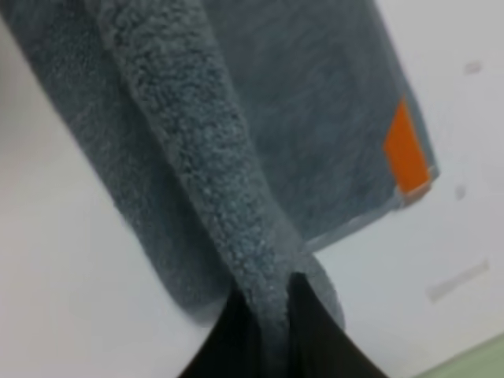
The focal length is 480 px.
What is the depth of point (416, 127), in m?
0.26
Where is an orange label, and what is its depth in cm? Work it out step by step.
Pixel: (408, 157)
Edge pixels: (393, 120), (417, 189)
Apparent size = √((417 - 393)² + (189 - 120)²) = 73 px
Real size ≈ 4.2 cm
Depth = focal length × real size / apparent size = 480 × 4.2 / 73 = 27.6 cm
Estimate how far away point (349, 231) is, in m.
0.27
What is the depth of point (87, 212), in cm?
24.9
